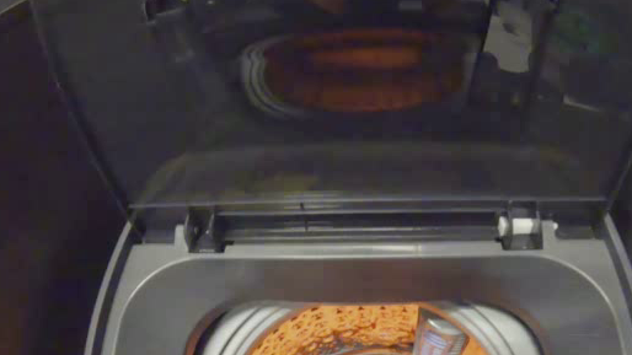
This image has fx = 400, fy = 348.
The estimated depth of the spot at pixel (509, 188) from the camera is 24.8 cm.
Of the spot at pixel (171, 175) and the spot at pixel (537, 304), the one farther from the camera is the spot at pixel (171, 175).
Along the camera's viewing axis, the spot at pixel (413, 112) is 22.3 cm out.
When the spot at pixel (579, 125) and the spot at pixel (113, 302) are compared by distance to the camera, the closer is the spot at pixel (579, 125).
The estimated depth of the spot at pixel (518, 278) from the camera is 23.0 cm.
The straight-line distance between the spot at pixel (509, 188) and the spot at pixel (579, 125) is 7.1 cm.
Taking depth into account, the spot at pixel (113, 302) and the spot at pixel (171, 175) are 12.3 cm apart.
